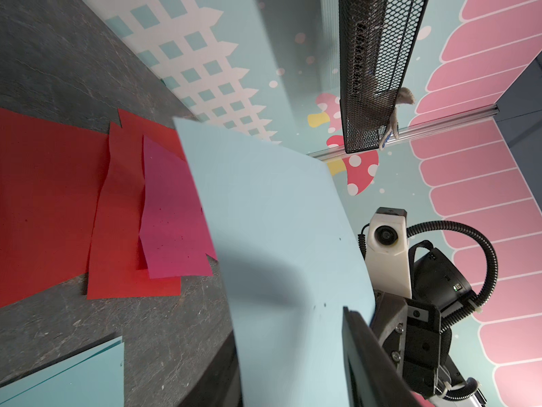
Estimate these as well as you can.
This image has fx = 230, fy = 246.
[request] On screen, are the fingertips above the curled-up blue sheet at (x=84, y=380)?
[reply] Yes.
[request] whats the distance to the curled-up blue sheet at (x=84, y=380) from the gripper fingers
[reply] About 249 mm straight-line.
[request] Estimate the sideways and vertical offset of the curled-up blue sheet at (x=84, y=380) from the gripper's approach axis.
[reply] Go 195 mm left and 145 mm down.
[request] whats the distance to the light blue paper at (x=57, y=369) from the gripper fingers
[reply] About 244 mm straight-line.
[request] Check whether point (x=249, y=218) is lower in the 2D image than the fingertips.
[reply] No.
